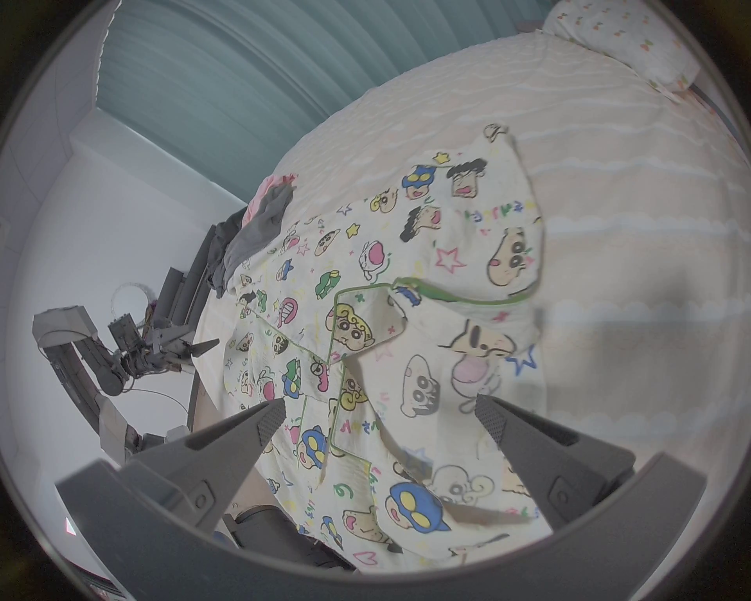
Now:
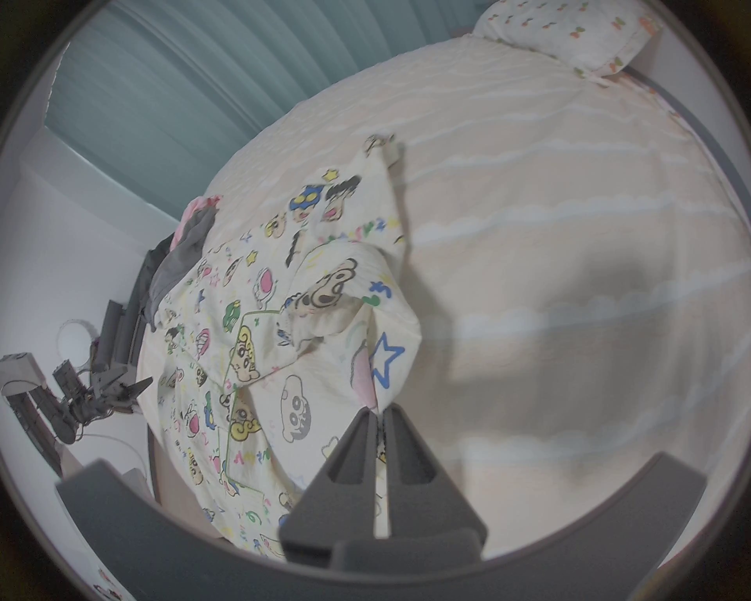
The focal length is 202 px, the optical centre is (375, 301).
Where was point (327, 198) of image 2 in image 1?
[449, 177]
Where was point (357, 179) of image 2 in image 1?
[482, 161]
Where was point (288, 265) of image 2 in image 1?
[406, 239]
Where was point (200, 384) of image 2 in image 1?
[278, 352]
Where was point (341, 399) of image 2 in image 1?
[477, 373]
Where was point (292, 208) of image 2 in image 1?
[405, 185]
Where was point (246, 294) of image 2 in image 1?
[348, 265]
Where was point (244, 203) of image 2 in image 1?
[330, 180]
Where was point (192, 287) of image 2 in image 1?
[275, 256]
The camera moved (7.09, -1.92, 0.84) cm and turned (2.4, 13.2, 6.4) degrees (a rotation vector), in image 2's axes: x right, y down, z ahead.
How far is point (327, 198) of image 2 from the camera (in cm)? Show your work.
Same point in image 1: (449, 177)
Lens distortion: too large to triangulate
Depth by eye: about 19.2 cm
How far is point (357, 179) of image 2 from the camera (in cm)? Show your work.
Same point in image 1: (482, 161)
Lens distortion: too large to triangulate
Depth by eye: about 17.5 cm
